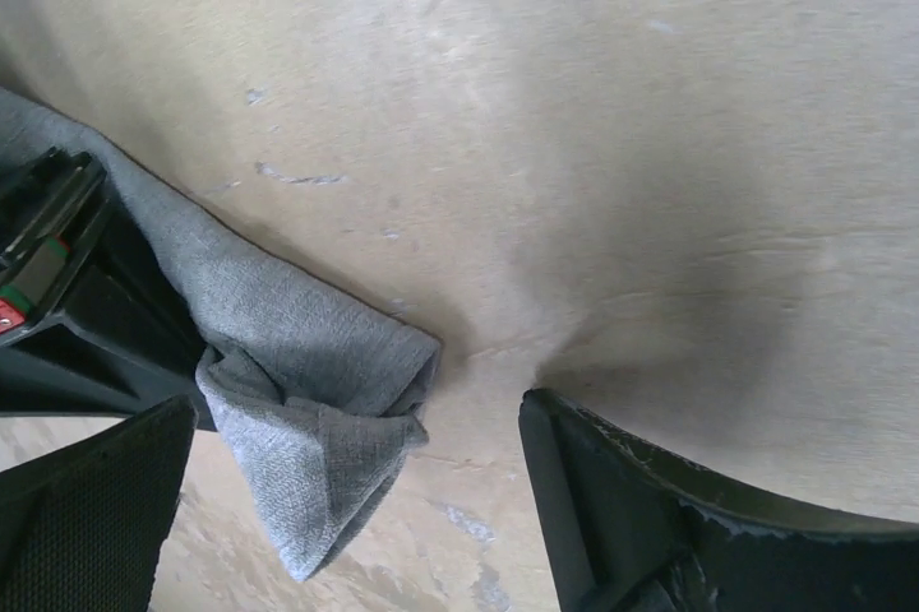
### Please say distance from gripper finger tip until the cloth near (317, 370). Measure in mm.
Around 23 mm, I'd say.

